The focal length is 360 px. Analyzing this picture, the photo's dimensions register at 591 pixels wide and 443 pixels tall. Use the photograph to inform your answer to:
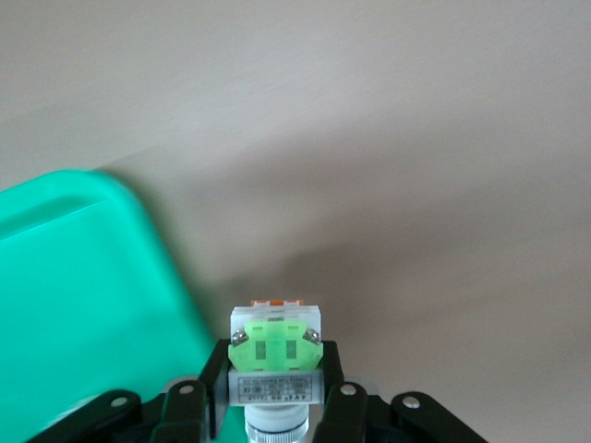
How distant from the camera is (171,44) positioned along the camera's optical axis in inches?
8.40

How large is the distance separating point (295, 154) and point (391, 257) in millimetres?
97

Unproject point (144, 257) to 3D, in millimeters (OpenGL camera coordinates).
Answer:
(-95, -19, -219)

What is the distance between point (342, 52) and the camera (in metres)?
0.217

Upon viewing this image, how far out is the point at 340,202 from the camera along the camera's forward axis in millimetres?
239

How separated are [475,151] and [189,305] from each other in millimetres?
213

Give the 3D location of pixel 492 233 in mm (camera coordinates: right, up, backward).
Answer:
(135, -6, -247)

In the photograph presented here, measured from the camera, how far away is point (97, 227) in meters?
0.237

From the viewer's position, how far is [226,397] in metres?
0.144

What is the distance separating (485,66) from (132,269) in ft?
0.872

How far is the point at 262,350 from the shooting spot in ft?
0.463

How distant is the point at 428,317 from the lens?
0.261 metres

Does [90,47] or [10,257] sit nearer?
[90,47]

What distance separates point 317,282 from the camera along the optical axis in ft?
0.827

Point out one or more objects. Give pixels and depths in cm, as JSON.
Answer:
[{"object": "green switch", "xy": [275, 354], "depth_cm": 14.1}]

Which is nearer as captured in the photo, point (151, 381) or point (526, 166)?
point (526, 166)

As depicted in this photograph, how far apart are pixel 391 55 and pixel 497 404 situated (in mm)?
273
